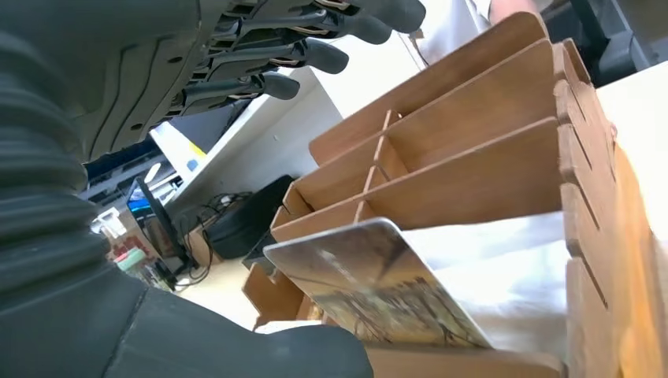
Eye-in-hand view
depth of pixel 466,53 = 19.0 cm
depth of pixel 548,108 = 16.6 cm
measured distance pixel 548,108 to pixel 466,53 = 5.4 cm
